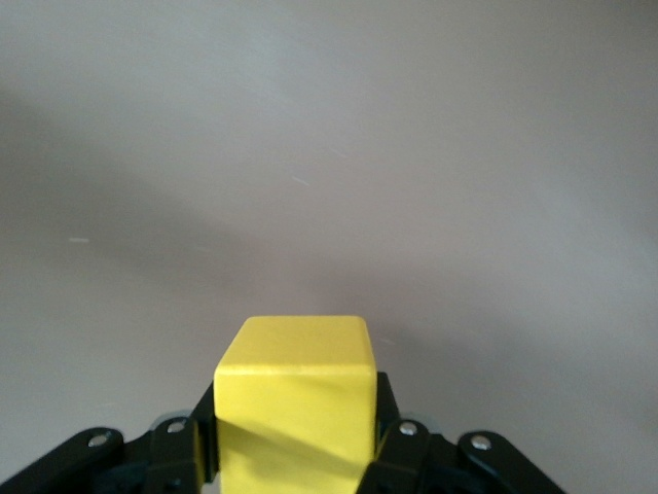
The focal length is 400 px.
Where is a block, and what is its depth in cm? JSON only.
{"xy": [295, 376], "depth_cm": 12.2}
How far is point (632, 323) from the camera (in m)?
0.295
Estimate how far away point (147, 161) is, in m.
0.306
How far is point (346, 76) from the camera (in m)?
0.283
